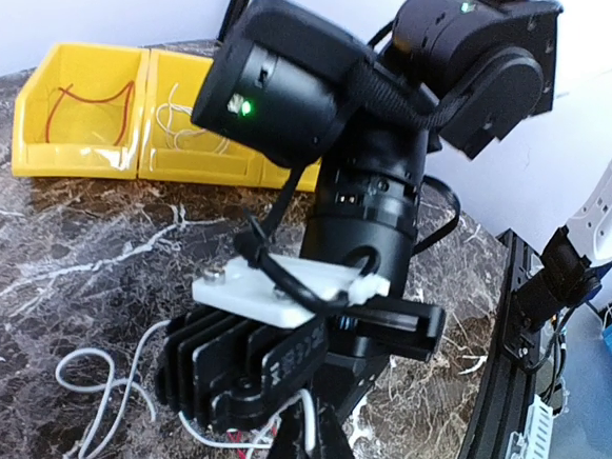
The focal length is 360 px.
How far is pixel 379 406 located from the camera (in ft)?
0.883

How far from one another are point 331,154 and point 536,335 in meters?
0.411

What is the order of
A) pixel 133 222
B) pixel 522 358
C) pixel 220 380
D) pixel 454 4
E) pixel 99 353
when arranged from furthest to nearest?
1. pixel 522 358
2. pixel 133 222
3. pixel 99 353
4. pixel 454 4
5. pixel 220 380

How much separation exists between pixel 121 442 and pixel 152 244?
6.49 inches

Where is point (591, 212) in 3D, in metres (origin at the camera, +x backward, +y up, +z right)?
(-0.305, 0.018, 0.308)

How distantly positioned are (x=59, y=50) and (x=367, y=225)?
0.390 meters

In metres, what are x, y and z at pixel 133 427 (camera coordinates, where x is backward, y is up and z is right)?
(-0.189, -0.127, -0.110)

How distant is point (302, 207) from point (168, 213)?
0.493ft

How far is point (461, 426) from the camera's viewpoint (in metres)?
0.281

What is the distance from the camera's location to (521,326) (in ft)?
1.305

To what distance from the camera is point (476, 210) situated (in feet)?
2.076

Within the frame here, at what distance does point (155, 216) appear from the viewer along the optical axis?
1.023 ft

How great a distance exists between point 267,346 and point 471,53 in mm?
133

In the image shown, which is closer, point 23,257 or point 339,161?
point 339,161

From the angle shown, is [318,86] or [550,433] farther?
[550,433]

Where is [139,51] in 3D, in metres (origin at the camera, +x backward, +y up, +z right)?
(-0.354, 0.207, -0.193)

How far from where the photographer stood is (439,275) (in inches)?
16.53

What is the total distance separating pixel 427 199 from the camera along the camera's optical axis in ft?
1.761

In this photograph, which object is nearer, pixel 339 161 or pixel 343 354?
pixel 343 354

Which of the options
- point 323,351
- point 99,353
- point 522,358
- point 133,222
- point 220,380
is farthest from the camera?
point 522,358

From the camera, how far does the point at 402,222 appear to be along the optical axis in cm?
16.7

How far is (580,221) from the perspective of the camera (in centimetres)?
32.1

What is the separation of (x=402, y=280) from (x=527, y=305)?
1.152 feet
